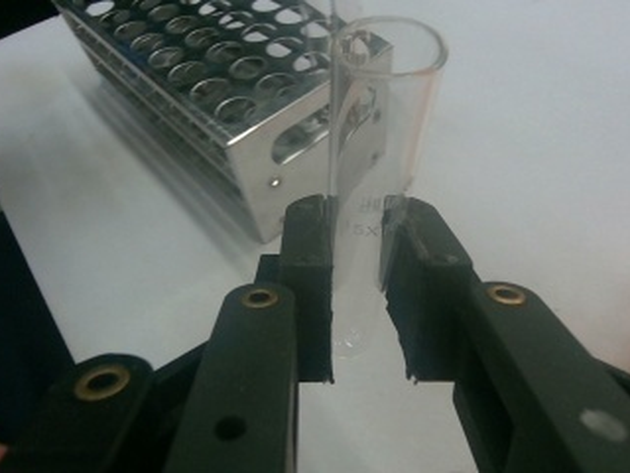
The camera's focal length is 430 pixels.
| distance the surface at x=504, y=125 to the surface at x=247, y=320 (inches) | 10.2 |
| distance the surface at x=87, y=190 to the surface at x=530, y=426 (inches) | 11.8 |
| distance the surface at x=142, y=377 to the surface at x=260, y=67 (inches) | 7.3 |
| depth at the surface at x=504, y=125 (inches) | 10.7 |
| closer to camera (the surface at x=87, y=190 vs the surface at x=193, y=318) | surface at x=193, y=318 |
